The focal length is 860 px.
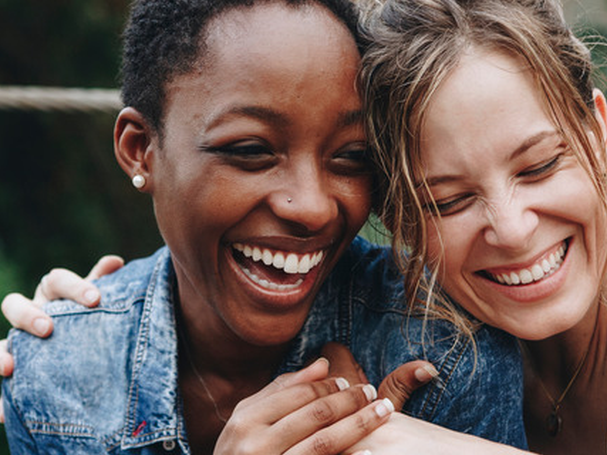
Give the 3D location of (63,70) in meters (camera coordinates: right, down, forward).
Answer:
(-1.35, -0.88, 4.89)

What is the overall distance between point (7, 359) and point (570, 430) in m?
1.26

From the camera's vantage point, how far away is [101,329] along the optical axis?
6.39 feet

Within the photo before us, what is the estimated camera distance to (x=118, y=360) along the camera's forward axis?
1913 millimetres

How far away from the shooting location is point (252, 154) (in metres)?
1.54

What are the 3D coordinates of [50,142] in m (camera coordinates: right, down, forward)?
(-1.50, -0.50, 5.16)

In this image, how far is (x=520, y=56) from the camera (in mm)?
1585

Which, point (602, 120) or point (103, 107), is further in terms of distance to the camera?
point (103, 107)

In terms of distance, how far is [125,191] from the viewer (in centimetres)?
537

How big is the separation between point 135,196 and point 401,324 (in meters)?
3.86

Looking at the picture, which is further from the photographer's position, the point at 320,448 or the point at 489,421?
the point at 489,421

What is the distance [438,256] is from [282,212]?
1.02 ft

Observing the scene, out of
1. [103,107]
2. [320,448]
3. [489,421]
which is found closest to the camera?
[320,448]

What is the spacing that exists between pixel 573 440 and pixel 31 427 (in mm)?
1186

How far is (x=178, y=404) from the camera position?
1.86 metres

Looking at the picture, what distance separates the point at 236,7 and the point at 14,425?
3.40 ft

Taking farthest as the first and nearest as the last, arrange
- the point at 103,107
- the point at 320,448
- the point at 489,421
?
1. the point at 103,107
2. the point at 489,421
3. the point at 320,448

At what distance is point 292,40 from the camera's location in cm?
153

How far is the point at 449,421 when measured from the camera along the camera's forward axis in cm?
172

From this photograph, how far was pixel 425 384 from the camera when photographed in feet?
5.55

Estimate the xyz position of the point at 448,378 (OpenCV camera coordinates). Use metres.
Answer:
(0.28, 0.30, 1.68)

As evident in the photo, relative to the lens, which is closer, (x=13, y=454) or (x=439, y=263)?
(x=439, y=263)

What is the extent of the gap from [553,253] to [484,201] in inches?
7.6
